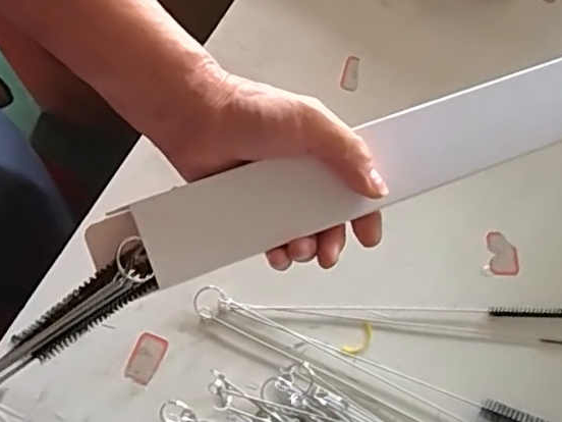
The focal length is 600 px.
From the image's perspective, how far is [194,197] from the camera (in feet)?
1.139

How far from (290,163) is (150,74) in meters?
0.094

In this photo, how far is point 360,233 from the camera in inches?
14.81

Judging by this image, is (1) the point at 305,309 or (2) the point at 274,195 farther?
(1) the point at 305,309

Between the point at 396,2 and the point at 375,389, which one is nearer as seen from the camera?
the point at 375,389

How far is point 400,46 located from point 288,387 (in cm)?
32.8

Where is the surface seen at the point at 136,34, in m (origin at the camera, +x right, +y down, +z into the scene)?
(-0.079, -0.097, 0.330)

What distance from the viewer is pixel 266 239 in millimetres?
351

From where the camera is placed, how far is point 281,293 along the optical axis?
0.482 metres

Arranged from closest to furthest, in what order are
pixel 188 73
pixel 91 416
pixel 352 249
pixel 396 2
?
pixel 188 73
pixel 91 416
pixel 352 249
pixel 396 2

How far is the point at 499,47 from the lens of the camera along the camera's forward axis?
56.2 cm

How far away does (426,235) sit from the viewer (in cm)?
50.4

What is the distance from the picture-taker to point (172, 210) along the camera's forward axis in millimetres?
344

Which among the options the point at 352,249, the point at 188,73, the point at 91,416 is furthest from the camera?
the point at 352,249

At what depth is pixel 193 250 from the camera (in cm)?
34.4

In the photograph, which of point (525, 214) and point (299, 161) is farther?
point (525, 214)

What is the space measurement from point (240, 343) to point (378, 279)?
0.121 meters

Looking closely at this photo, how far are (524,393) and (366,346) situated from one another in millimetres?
121

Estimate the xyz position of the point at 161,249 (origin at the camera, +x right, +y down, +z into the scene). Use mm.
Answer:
(-68, 22, 341)

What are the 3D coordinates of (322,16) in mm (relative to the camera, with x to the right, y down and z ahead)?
(40, -186, 579)

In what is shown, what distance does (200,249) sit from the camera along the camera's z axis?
0.345 meters

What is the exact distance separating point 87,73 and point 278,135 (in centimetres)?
11.6

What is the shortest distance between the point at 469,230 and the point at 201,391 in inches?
9.96
